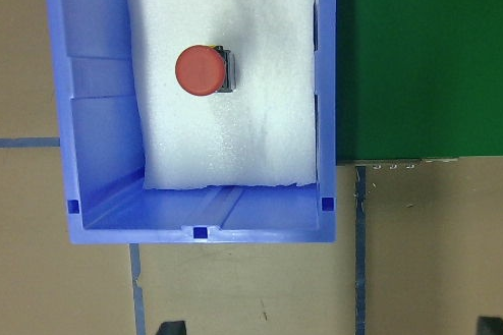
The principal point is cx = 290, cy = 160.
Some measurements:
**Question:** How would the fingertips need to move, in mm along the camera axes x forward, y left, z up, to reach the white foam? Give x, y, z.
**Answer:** (284, 52, 81)

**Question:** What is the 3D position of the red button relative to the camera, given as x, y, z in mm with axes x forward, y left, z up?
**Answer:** (357, 68, 73)

